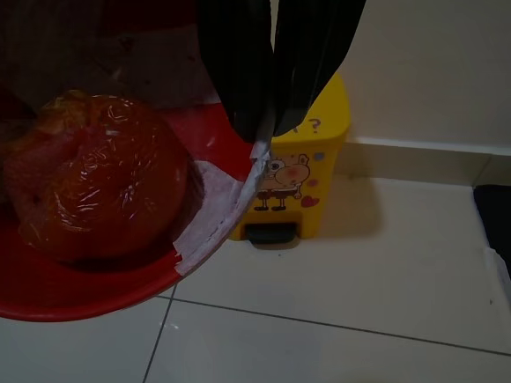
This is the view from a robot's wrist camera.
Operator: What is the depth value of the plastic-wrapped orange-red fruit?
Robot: Estimated at 12.2 centimetres.
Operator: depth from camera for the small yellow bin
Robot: 52.3 centimetres from the camera.
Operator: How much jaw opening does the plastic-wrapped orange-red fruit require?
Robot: It's about 7.0 centimetres across.
